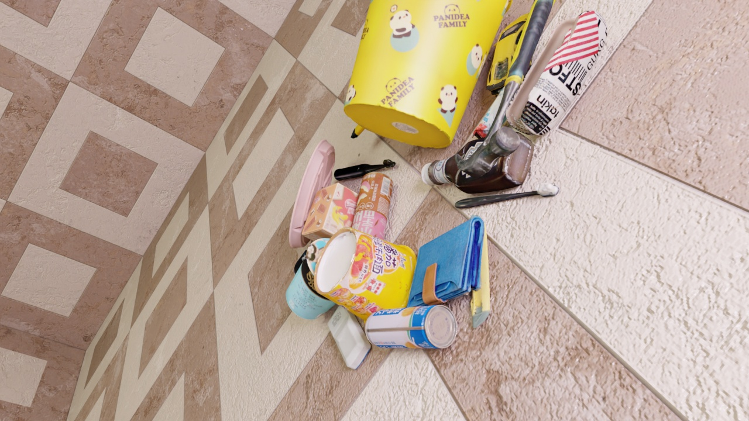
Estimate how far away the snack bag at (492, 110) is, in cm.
77.1
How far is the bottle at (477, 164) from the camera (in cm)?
77.0
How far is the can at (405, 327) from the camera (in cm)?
71.1
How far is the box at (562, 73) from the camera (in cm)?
69.1
